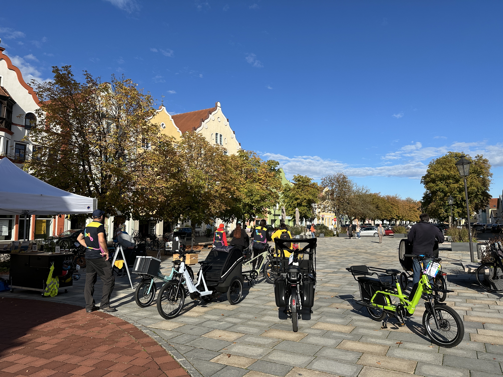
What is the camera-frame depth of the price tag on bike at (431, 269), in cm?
576.6
